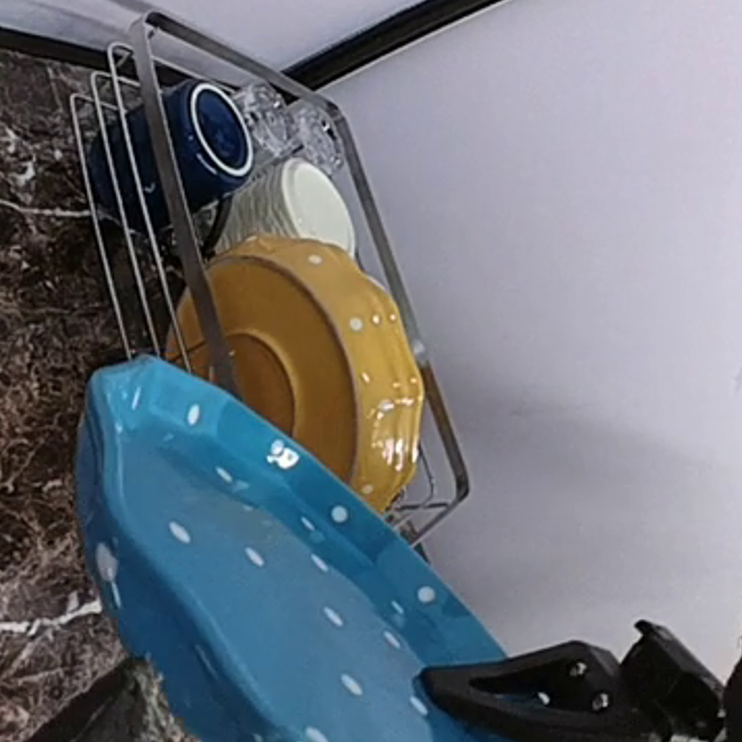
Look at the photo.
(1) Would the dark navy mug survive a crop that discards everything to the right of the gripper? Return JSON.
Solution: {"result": "yes"}
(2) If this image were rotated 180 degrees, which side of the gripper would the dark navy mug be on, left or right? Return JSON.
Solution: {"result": "right"}
